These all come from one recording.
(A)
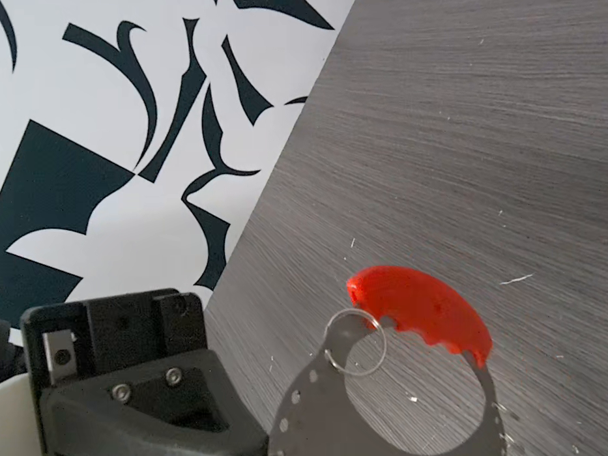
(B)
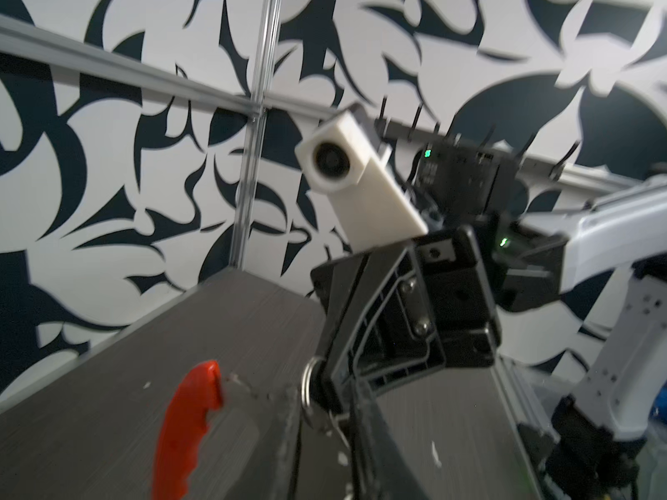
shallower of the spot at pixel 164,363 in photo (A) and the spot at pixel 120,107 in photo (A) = the spot at pixel 164,363 in photo (A)
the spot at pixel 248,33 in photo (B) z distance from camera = 24.2 inches
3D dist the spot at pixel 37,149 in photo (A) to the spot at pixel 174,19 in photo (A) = 9.4 inches
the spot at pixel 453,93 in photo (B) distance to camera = 24.4 inches
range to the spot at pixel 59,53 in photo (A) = 23.0 inches
